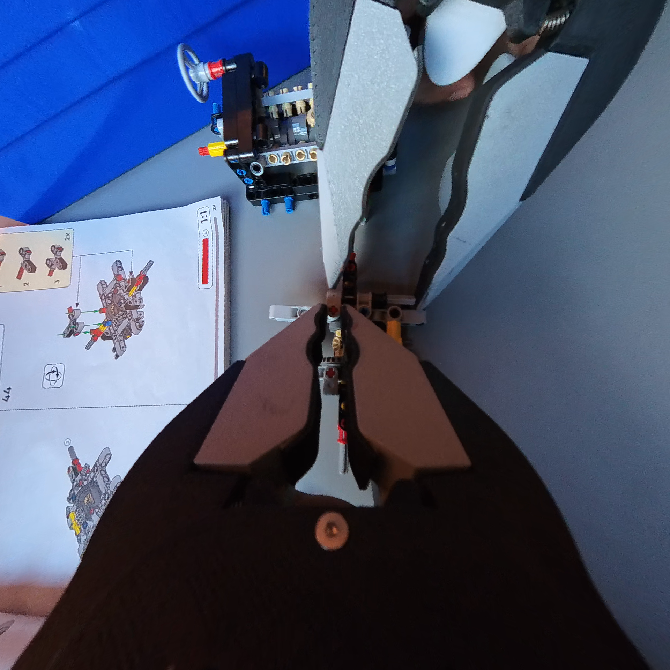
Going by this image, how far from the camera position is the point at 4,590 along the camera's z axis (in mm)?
176

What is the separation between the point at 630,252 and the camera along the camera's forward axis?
0.500 ft

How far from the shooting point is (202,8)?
14.2cm

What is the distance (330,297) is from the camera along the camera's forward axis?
5.72 inches

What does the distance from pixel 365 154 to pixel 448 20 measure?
46 millimetres

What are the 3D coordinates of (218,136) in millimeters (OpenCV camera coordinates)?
(-83, -141, 200)

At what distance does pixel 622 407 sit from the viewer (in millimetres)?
145

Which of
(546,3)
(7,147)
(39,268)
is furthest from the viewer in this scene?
(39,268)

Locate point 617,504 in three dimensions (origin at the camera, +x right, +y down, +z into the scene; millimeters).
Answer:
(141, 84, 140)

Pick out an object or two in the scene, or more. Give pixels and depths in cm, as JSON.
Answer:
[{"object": "grey table", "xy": [561, 362], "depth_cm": 15.1}, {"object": "instruction booklet", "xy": [145, 308], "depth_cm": 18.8}, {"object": "small brick assembly", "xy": [377, 308], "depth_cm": 15.2}, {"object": "bigger black model", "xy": [264, 145], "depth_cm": 14.9}]

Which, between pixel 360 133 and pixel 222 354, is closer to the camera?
pixel 360 133

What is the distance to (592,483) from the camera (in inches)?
5.61

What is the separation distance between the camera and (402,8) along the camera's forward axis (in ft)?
0.288

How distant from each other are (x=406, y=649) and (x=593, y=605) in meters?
0.032

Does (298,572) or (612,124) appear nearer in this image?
(298,572)

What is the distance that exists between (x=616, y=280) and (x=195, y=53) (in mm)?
256

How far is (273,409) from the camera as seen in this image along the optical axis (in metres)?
0.078
